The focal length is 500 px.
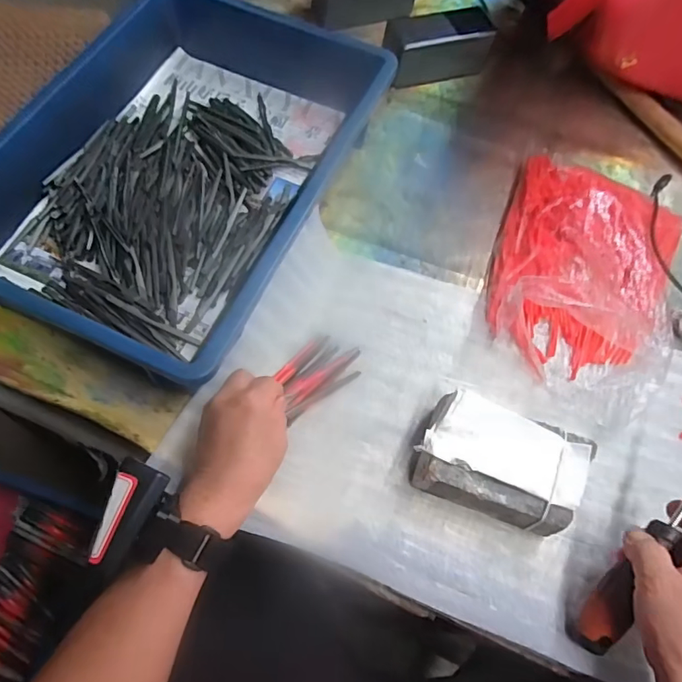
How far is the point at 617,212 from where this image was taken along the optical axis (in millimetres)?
554

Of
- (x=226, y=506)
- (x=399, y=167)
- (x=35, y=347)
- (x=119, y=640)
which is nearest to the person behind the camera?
(x=119, y=640)

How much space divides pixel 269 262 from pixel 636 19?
1.533ft

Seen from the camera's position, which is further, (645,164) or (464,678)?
(645,164)

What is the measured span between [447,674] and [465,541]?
118 mm

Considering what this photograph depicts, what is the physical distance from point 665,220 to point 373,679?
55.6cm

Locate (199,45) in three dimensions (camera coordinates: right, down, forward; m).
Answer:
(-0.174, -0.344, 0.638)

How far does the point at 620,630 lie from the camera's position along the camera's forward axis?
0.35 m

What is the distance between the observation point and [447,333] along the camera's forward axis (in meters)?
0.50

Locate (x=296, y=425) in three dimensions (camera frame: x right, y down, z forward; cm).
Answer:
(-4.0, 7.6, 42.3)

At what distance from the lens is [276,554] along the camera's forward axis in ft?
1.31

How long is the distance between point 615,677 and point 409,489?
0.20m

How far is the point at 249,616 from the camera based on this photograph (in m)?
0.38

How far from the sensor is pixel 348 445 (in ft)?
1.39

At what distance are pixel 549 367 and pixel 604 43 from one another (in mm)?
390

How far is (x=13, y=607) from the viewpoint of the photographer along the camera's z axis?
45.3 centimetres

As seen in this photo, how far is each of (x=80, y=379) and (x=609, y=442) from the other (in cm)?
47.3

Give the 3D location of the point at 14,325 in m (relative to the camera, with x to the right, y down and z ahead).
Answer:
(-0.302, -0.013, 0.435)

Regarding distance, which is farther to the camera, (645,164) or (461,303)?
(645,164)

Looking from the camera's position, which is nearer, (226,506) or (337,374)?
(226,506)

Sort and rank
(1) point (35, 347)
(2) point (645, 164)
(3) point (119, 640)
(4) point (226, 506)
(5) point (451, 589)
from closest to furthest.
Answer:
(3) point (119, 640) → (4) point (226, 506) → (5) point (451, 589) → (1) point (35, 347) → (2) point (645, 164)

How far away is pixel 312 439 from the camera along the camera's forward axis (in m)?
0.42

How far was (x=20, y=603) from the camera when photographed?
458mm
